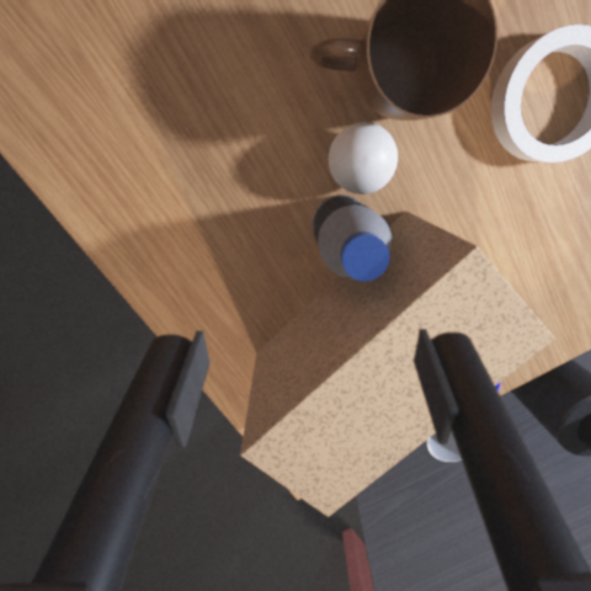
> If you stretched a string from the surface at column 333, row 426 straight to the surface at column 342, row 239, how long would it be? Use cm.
12.9
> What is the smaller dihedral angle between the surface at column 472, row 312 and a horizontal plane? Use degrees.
0
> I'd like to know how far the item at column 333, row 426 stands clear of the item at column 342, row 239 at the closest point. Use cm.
1.0
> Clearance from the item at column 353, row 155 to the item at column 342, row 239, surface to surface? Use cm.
0.5
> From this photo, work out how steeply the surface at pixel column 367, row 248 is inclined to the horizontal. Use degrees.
0
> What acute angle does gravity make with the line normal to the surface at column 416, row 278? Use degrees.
90
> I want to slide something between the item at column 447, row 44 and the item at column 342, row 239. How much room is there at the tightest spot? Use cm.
6.6
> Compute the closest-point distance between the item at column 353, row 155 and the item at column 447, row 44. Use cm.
0.8
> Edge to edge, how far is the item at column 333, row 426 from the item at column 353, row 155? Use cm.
3.9
